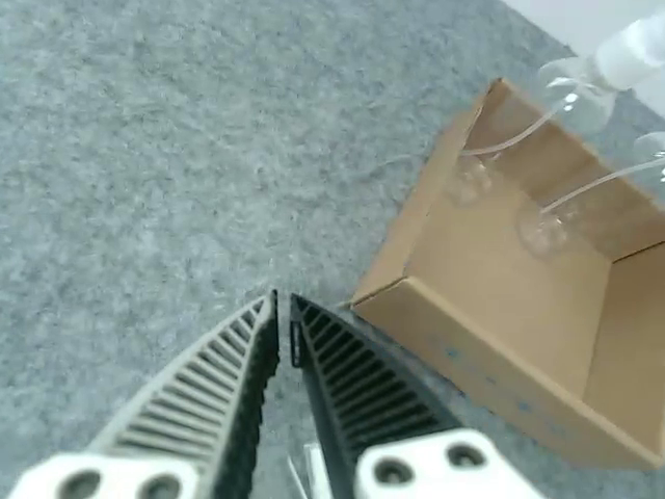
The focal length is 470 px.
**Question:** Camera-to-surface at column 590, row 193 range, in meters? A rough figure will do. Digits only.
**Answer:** 0.29

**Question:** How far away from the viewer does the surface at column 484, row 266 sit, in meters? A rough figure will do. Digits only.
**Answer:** 0.28

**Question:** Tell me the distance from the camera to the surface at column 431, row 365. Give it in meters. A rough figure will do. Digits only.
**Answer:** 0.24

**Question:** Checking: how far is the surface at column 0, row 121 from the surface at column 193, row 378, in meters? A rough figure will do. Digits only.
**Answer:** 0.18

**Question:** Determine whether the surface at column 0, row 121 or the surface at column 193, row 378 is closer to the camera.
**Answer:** surface at column 193, row 378

